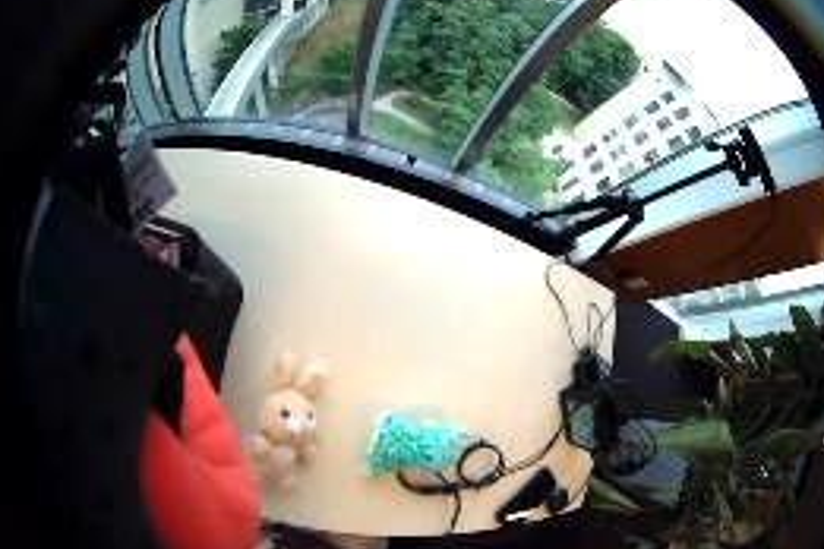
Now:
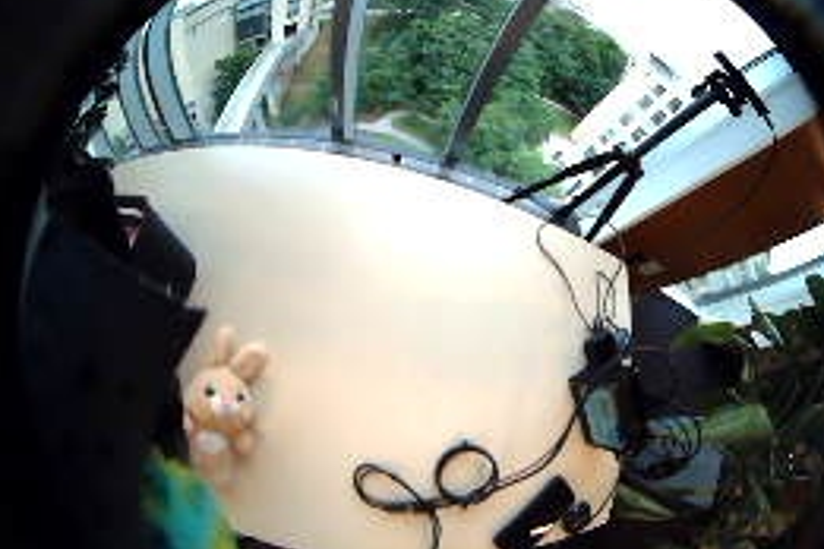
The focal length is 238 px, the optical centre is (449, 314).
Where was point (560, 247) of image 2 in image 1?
[562, 282]
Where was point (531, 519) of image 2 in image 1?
[524, 500]
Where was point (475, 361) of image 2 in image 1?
[491, 378]
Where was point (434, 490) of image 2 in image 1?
[456, 476]
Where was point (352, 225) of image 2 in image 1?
[396, 261]
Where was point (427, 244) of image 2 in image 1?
[459, 281]
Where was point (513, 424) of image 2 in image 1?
[516, 426]
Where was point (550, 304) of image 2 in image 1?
[549, 329]
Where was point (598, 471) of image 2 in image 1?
[576, 465]
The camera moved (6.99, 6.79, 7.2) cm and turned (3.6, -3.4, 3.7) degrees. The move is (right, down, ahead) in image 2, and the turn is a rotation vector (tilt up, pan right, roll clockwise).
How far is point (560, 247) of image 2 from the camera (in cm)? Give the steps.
In image 1: (562, 282)
Lens distortion: too large to triangulate
Estimated depth ≈ 40.6 cm
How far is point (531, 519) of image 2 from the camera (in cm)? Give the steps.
In image 1: (524, 500)
Lens distortion: too large to triangulate
Estimated depth ≈ 27.6 cm
